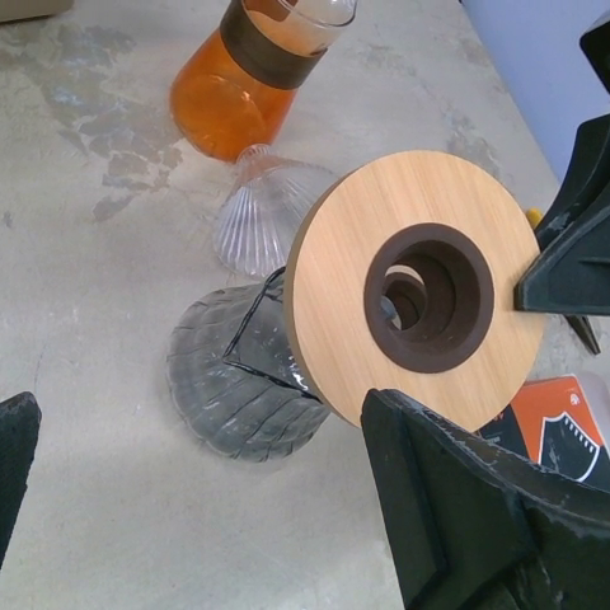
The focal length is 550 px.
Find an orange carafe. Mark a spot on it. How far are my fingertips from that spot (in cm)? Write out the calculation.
Where the fingertips would meet: pixel (210, 399), depth ~ 14.8 cm
Orange carafe: pixel (237, 83), depth ~ 36.7 cm
Ahead = object depth - fingertip depth = 36.7 - 14.8 = 21.9 cm
Right of the fingertips ~ 0.6 cm
Down from the fingertips ~ -17.7 cm
Total distance = sqrt(ahead**2 + right**2 + down**2) = sqrt(21.9**2 + 0.6**2 + (-17.7)**2) = 28.2 cm
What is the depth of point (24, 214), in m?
0.331
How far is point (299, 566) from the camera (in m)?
0.329
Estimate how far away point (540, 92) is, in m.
0.712
